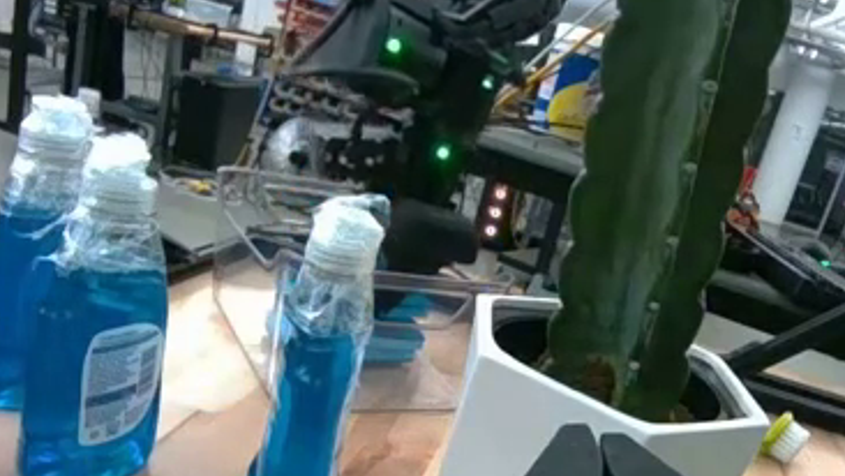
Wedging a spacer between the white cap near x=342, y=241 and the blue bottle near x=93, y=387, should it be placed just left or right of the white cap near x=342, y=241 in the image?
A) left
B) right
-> A
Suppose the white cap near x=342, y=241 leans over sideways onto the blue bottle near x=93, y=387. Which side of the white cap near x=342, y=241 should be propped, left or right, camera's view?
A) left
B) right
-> A
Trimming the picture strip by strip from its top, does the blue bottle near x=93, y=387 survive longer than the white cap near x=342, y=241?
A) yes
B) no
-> A
